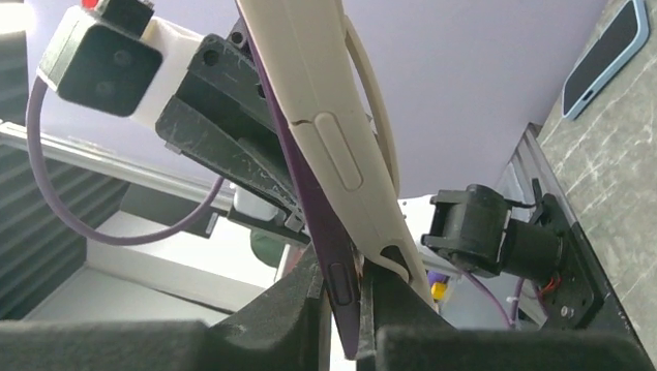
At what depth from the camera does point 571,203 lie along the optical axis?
503 millimetres

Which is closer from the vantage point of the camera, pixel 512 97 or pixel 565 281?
pixel 565 281

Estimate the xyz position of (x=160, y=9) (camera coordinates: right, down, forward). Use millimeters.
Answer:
(-267, -282, 744)

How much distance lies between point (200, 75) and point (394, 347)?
206mm

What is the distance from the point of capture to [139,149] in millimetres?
875

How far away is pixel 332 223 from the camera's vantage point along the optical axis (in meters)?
0.101

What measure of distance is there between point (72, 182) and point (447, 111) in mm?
3318

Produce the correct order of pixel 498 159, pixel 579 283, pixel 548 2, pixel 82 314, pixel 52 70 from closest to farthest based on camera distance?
pixel 52 70
pixel 579 283
pixel 548 2
pixel 498 159
pixel 82 314

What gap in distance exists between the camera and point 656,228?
35.0 centimetres

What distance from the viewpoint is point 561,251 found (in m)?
0.463

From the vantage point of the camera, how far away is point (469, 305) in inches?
29.02

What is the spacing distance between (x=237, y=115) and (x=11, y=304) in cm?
365.7

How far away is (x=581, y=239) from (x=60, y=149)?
88.1cm

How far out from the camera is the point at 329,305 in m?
0.108

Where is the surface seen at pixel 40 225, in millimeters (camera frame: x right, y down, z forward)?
(-1929, 273, 3187)

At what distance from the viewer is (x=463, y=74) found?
0.692 meters

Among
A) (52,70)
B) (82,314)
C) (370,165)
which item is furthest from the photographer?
(82,314)

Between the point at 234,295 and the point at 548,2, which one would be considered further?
the point at 234,295

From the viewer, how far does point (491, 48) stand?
2.174 ft

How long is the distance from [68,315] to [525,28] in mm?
3556

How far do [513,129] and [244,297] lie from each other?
9.800 ft

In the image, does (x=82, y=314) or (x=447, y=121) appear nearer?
(x=447, y=121)

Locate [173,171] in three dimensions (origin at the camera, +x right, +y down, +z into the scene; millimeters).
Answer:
(-293, -27, 883)
